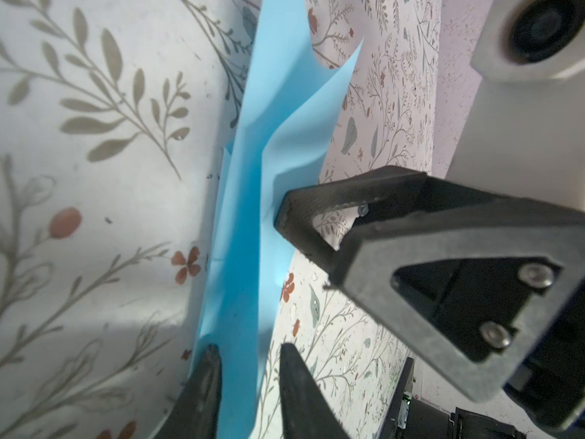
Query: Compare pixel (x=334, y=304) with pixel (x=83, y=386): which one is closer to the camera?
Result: In the depth comparison of pixel (x=334, y=304) and pixel (x=83, y=386), the closer one is pixel (x=83, y=386).
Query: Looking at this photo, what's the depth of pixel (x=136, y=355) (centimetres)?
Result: By my estimate, pixel (x=136, y=355) is 7.1 cm from the camera.
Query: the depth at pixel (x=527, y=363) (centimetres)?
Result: Pixel (x=527, y=363) sits 10.8 cm from the camera.
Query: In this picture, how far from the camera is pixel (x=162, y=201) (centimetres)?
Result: Pixel (x=162, y=201) lies at roughly 7.4 cm from the camera.
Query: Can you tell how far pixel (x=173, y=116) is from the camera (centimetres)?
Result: In camera coordinates, pixel (x=173, y=116) has a depth of 7.5 cm.
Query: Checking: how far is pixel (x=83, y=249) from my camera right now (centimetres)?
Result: The range from the camera to pixel (x=83, y=249) is 5.7 cm.
